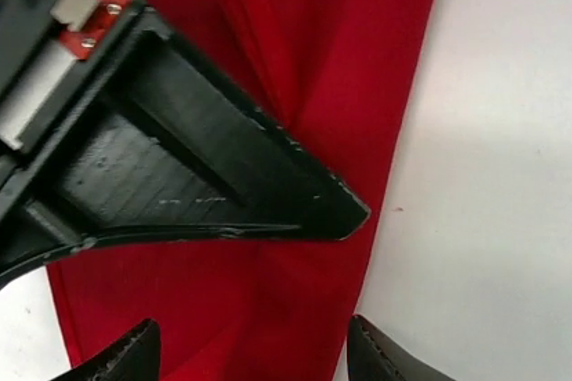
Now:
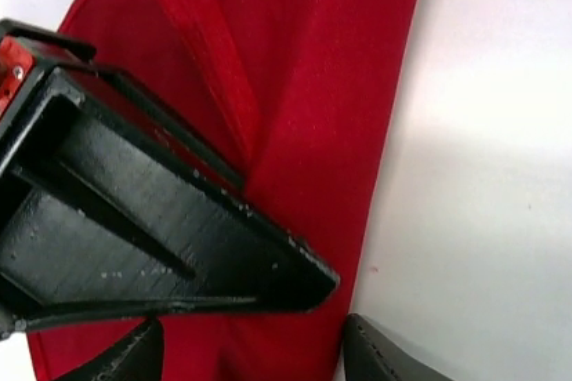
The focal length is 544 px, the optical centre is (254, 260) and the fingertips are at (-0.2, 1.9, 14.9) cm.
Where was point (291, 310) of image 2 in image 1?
[329, 238]
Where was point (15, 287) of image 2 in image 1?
[80, 211]
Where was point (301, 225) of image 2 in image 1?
[338, 166]
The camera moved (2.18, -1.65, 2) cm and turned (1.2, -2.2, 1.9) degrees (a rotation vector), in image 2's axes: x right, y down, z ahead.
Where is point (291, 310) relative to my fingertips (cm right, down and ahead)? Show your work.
In image 1: (329, 238)
Lens distortion: small
Without the rotation = (329, 238) rotated by (-1.2, 2.2, -1.9) degrees = (350, 246)
Shift in y = 246 - 310 = -64 px
Pixels from centre = 246 - 260 = -14 px
Depth = (focal length · move down - pixels from centre · move ahead) / shift = (544 · (-1.65) - (-14) · 2) / (-64) = (-897.6 - (-28)) / (-64) = -869.6 / (-64) = 13.6 cm
Right of the camera = (x - centre x) · depth / focal length = (291 - 254) · 13.6 / 544 = 0.9 cm
Down from the camera = (y - centre y) · depth / focal length = (310 - 260) · 13.6 / 544 = 1.2 cm
Offset = (right, down, depth) - fingertips = (0.9, 1.2, 13.6) - (-0.2, 1.9, 14.9) = (1.1, -0.7, -1.3) cm
Between the fingers? maybe
